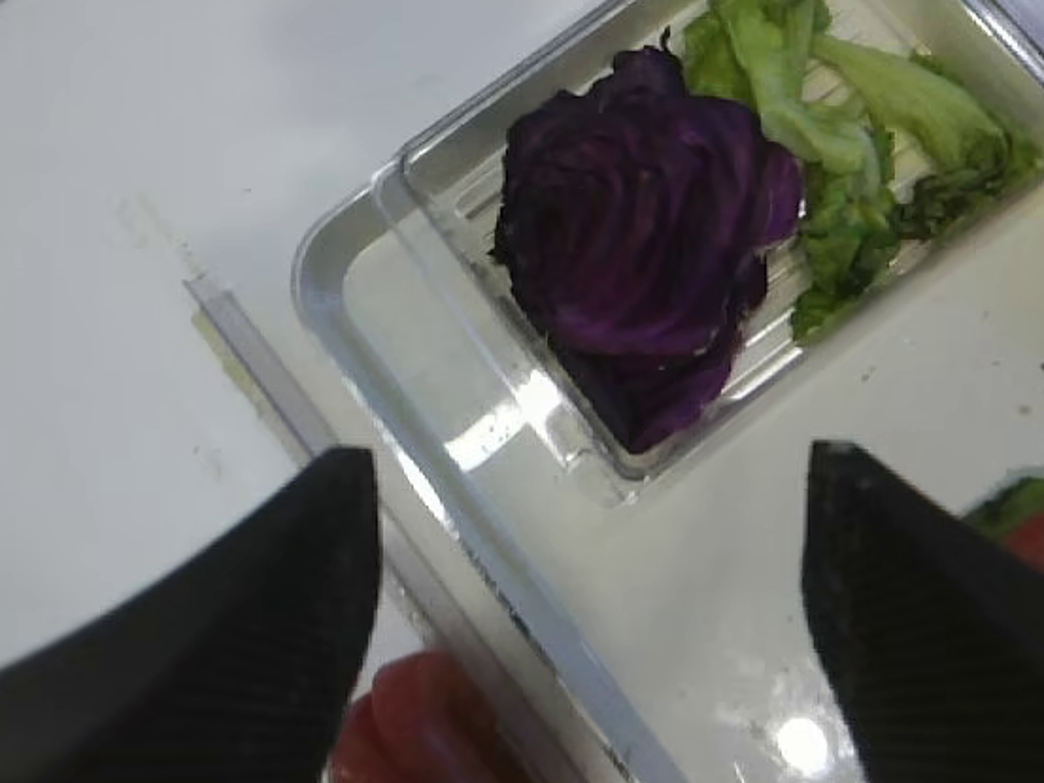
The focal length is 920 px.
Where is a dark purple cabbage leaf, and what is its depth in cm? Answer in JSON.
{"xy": [648, 193], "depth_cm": 29.6}
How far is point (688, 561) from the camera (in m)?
0.319
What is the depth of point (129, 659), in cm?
7.1
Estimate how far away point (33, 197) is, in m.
0.356
